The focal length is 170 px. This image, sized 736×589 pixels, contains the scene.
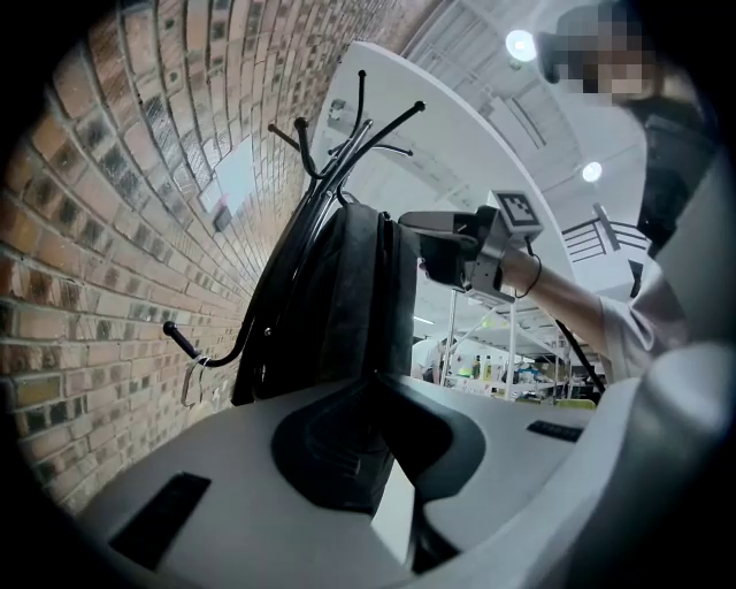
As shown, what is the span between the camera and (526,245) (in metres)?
0.19

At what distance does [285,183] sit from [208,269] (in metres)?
0.84

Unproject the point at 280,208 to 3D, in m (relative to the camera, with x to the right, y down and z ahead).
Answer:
(-0.709, -0.675, 1.221)

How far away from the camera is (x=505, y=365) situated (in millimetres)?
1336

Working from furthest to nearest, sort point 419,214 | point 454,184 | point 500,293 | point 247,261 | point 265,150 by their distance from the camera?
point 454,184, point 247,261, point 265,150, point 419,214, point 500,293

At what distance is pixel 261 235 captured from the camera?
109.4 centimetres

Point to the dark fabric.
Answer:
(357, 299)

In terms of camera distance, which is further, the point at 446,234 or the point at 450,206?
the point at 450,206

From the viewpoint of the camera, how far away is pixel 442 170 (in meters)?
1.46

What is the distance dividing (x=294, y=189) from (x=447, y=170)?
1481 millimetres

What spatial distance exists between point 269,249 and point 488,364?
85.46 inches

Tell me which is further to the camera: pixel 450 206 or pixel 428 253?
pixel 450 206

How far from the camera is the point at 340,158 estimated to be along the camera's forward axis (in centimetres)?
29.3

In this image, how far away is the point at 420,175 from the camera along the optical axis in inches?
61.99

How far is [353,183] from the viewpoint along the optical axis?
187.4cm

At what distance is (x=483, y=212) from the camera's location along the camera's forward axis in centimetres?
18.2

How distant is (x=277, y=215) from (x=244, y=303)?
0.77 meters

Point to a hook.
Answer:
(184, 341)

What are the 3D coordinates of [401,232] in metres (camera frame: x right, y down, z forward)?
(0.035, -0.064, 0.178)
